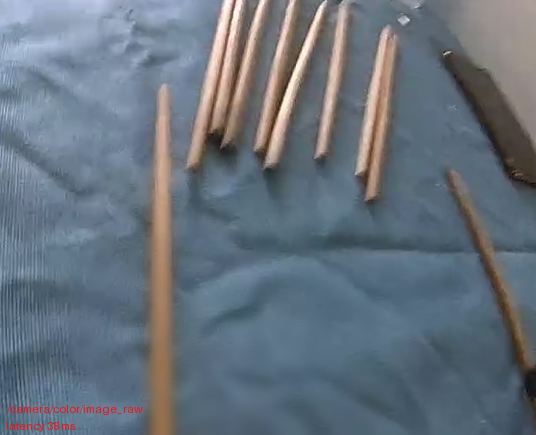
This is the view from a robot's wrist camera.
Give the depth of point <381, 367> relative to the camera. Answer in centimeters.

It's roughly 18.9 cm from the lens.

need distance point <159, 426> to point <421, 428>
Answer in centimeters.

It's about 11.6 cm.

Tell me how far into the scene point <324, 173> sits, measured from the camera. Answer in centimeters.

24.2 cm from the camera.

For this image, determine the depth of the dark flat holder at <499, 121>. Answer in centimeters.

About 41.3 cm.

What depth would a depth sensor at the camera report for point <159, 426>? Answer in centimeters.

About 13.3 cm from the camera.

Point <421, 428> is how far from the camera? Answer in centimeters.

Close to 18.2 cm.

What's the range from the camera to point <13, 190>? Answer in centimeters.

Roughly 15.7 cm from the viewpoint.

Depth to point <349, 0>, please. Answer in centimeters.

Maybe 41.7 cm.

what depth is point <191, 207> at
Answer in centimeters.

I'd estimate 18.9 cm.

